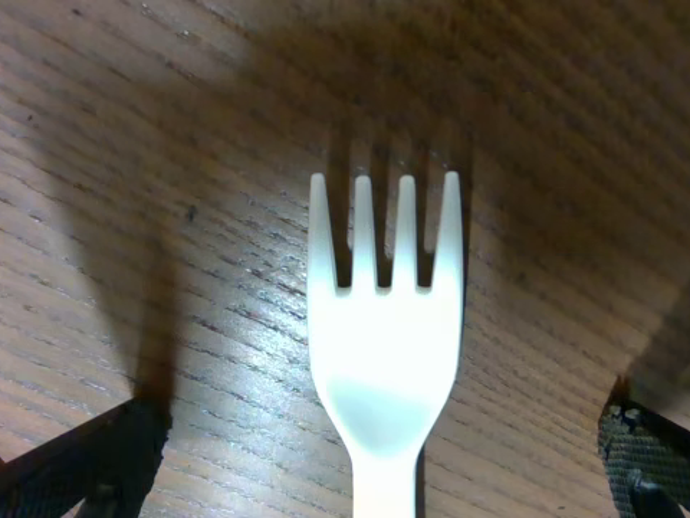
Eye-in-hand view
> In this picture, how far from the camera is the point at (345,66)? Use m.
About 0.062 m.
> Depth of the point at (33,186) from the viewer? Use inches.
About 2.9 in.
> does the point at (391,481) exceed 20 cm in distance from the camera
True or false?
False.
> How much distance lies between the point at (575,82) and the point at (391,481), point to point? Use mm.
About 79 mm.
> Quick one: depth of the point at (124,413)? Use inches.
About 3.5 in.
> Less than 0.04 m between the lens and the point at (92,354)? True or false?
False.
